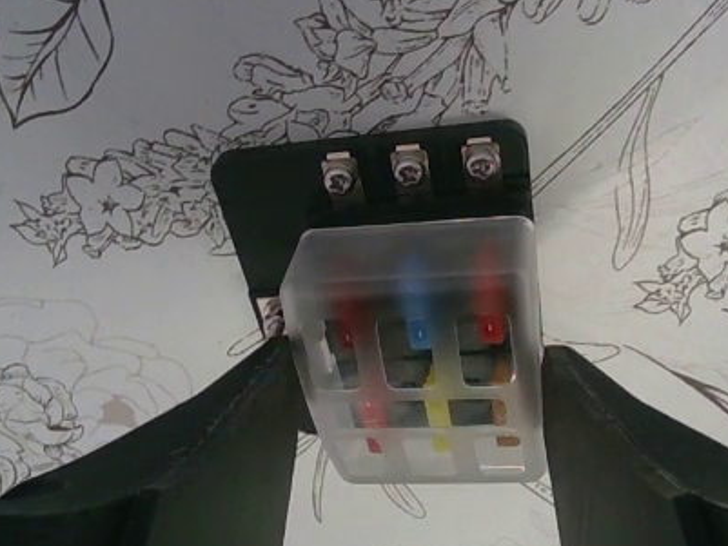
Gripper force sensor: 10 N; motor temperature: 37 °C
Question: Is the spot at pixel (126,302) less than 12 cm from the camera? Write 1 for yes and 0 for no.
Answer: 0

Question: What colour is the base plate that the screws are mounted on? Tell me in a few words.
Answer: Black or very dark

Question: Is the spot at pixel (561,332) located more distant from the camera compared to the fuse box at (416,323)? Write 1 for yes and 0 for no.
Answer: 1

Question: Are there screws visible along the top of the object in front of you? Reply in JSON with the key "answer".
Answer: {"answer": "yes"}

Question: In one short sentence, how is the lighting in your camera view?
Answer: The lighting is rather dim and uneven, with the top left looking darker.

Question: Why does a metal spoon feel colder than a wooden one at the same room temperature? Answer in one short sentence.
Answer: Metal conducts heat away from your hand faster than wood does.

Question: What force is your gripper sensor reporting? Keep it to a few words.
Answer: 10 N

